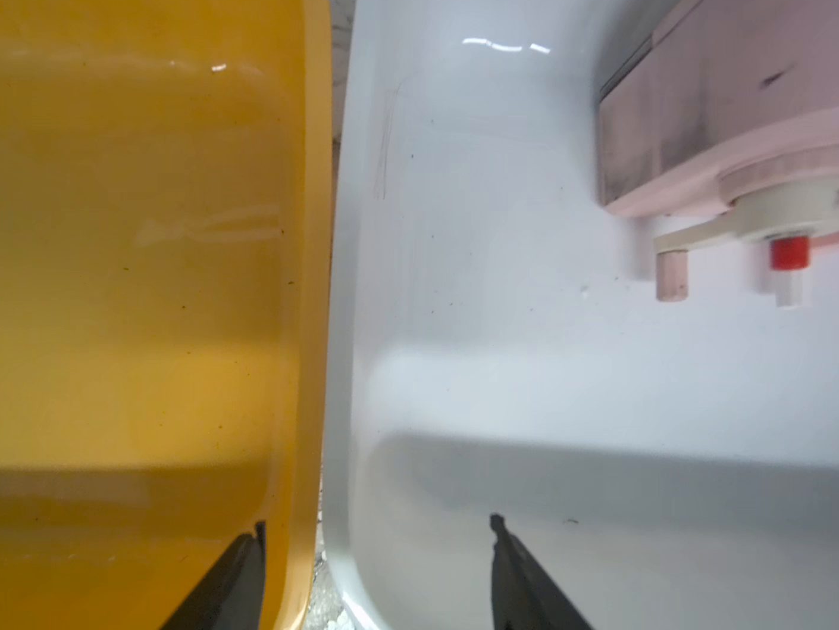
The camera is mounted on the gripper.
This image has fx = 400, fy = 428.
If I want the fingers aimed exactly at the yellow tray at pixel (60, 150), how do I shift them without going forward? Left: 0.135m / up: 0.074m.
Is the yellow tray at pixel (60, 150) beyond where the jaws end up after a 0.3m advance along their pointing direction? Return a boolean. False
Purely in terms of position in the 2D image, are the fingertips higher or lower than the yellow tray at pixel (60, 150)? Lower.
